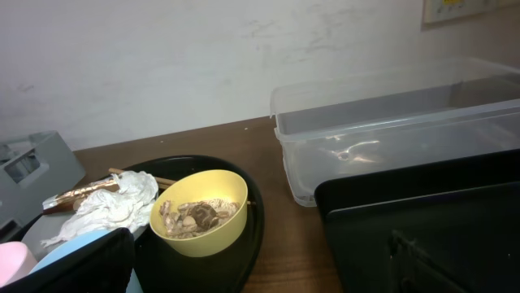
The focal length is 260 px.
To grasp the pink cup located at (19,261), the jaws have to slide left.
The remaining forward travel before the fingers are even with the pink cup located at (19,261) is 95 millimetres.
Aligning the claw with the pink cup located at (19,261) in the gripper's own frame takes 211 millimetres left and 118 millimetres down.
